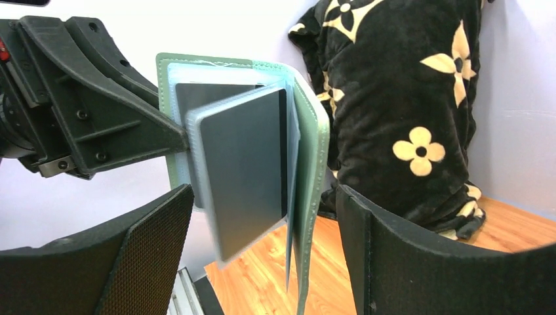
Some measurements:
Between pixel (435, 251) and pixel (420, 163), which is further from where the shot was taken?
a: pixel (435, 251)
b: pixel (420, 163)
b
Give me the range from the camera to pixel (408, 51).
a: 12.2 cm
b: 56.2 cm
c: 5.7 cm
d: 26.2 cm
b
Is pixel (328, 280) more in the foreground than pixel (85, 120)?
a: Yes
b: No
b
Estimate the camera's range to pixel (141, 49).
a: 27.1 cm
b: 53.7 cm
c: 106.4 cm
b
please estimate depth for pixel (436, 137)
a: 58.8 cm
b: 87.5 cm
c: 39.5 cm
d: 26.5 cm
a
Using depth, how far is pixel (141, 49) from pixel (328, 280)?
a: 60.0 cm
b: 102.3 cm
a
